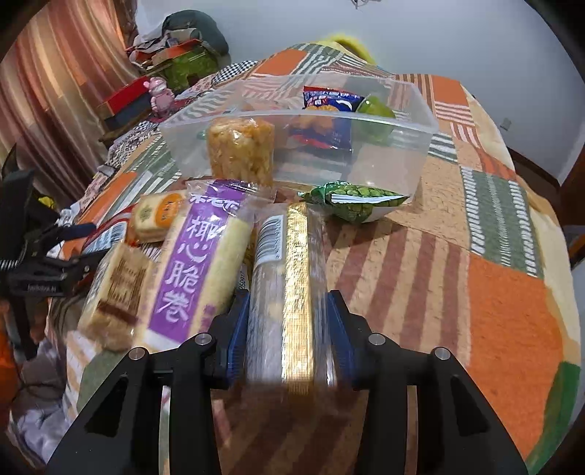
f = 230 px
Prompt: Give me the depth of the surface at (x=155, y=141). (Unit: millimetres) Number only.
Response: 380

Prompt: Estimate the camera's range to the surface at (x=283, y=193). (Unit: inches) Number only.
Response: 7.6

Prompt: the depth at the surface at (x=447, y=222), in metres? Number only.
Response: 0.151

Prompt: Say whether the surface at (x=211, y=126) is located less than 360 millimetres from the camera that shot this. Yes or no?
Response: yes

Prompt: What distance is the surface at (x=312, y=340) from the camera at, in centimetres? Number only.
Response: 8.1

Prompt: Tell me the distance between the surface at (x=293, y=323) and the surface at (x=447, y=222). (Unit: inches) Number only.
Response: 6.0

